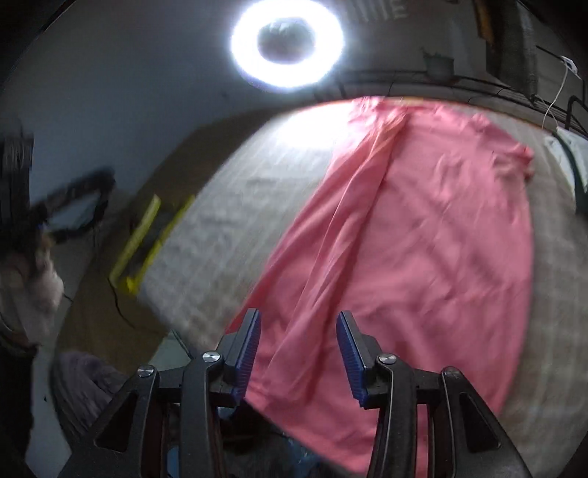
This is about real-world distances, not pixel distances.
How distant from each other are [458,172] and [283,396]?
0.32 metres

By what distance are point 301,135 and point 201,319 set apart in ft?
1.26

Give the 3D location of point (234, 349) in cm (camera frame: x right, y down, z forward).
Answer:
(-2.4, 3.9, 8.1)

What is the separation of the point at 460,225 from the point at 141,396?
0.26m

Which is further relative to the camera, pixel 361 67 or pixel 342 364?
pixel 361 67

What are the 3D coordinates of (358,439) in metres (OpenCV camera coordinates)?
(0.051, 0.150, 0.129)

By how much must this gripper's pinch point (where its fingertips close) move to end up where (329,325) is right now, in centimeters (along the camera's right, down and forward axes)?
(3.0, 3.0, 6.7)

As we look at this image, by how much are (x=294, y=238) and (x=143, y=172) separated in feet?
7.21

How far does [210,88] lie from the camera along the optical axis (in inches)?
61.11

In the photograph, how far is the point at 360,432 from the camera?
0.433 ft

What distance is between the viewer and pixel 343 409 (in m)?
0.15

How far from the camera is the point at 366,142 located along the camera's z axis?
0.30 m

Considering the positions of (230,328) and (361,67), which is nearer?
(230,328)

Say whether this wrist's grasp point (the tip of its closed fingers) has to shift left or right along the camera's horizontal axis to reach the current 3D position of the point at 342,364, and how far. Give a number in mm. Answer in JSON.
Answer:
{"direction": "right", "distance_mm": 39}

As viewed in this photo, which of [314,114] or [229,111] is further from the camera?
[229,111]

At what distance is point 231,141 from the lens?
133.3 cm

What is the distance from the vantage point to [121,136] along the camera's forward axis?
55.08 inches

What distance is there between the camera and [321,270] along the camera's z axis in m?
0.23

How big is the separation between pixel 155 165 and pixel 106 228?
783 millimetres

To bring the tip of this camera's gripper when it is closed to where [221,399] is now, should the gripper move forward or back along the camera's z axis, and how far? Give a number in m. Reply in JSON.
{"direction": "back", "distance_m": 0.067}

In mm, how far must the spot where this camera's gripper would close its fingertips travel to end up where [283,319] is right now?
94

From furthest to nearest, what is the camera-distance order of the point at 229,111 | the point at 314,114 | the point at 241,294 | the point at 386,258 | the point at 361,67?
1. the point at 229,111
2. the point at 361,67
3. the point at 314,114
4. the point at 241,294
5. the point at 386,258

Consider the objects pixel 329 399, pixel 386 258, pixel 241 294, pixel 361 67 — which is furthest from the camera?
pixel 361 67

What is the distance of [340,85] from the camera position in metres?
0.99

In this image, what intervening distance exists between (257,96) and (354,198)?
1.77 m

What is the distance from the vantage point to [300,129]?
437 millimetres

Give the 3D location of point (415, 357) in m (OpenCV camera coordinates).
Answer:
(0.096, 0.084, 0.148)
